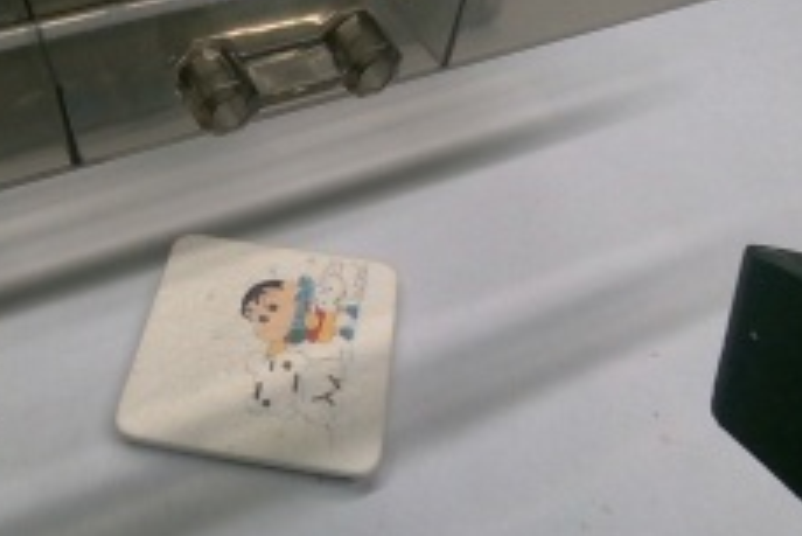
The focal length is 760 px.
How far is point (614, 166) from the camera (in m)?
0.222
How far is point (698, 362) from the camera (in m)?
0.182
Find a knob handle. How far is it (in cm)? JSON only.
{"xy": [288, 64], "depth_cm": 12.2}
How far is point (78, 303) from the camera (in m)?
0.190
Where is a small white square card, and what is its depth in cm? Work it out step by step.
Position in the image: (260, 355)
Opposite edges: (141, 337), (391, 373)
Size in pixels = √((391 − 141)² + (373 − 337)²) = 253 px
Real size ≈ 5.9 cm
Distance from the camera = focal length × real size ÷ size in pixels = 760 × 5.9 ÷ 253 = 17.7 cm
